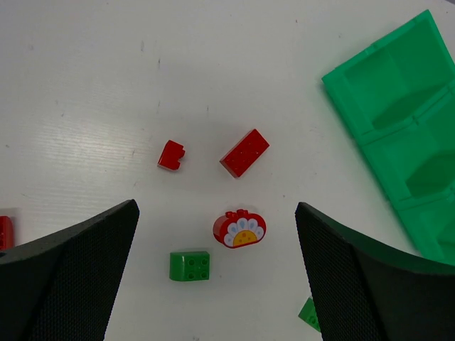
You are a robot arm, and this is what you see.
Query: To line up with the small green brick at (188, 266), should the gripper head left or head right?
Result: Left.
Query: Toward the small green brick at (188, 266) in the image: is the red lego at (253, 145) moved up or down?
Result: Down.
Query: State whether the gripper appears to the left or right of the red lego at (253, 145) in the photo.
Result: Left.
